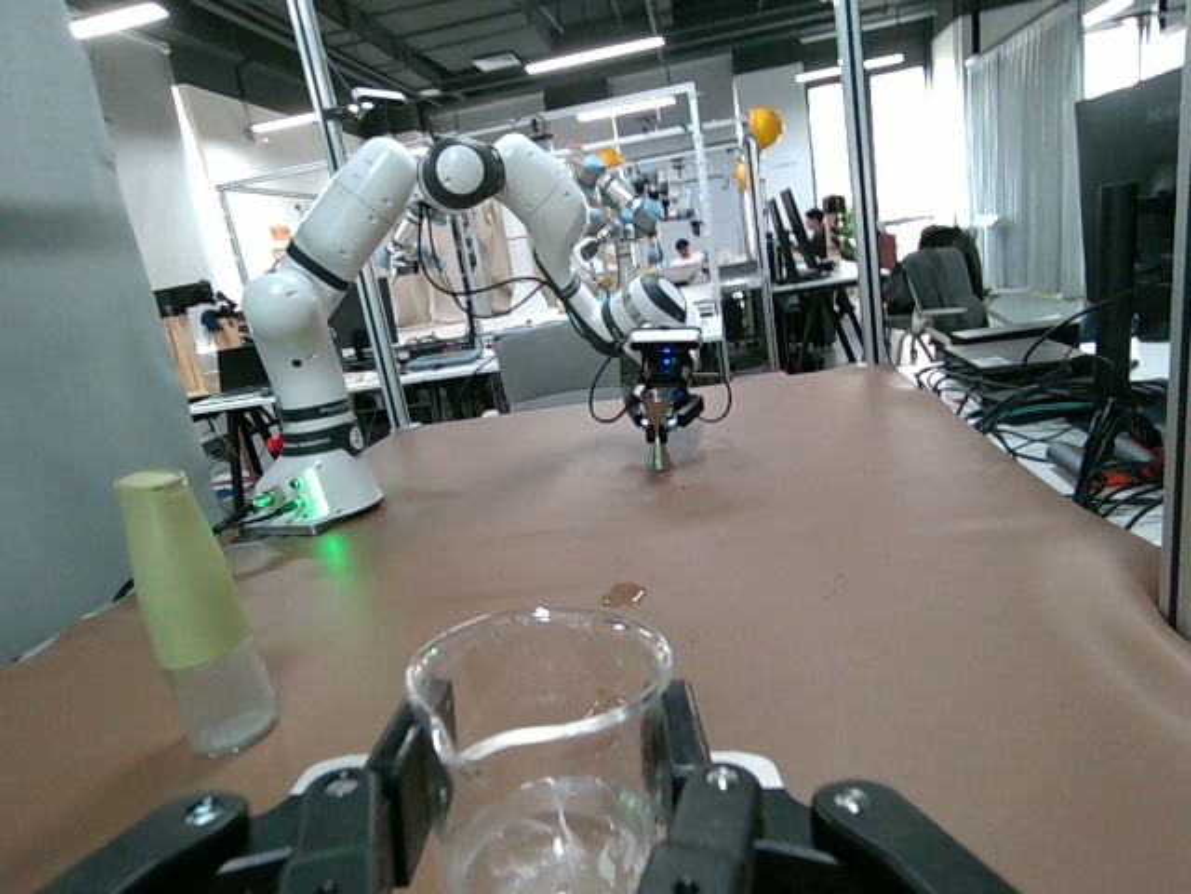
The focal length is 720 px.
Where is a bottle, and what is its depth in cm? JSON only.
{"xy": [188, 595], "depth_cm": 55.7}
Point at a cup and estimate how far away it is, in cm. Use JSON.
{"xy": [540, 703], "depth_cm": 16.1}
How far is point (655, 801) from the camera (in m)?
0.136
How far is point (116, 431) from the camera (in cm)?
170.2
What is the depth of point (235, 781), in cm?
55.1
